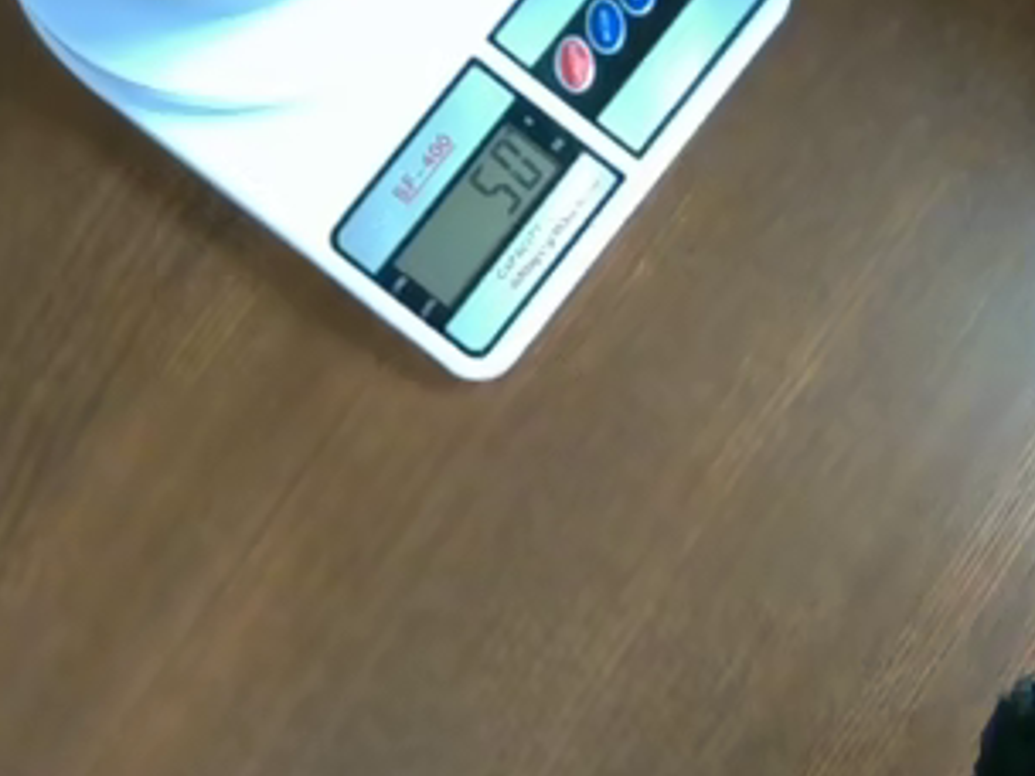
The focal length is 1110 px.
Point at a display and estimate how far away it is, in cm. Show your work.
Location: (515, 168)
Endpoints: (422, 286), (534, 144)
Size in pixels = √((534 − 422)² + (286 − 144)²) = 181 px
Real size ≈ 5.1 cm
Depth = focal length × real size ÷ size in pixels = 1110 × 5.1 ÷ 181 = 31.3 cm
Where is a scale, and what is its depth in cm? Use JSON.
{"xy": [437, 103], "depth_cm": 31.4}
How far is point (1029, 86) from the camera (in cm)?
32.9
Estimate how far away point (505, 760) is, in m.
0.314
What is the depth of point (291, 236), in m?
0.313
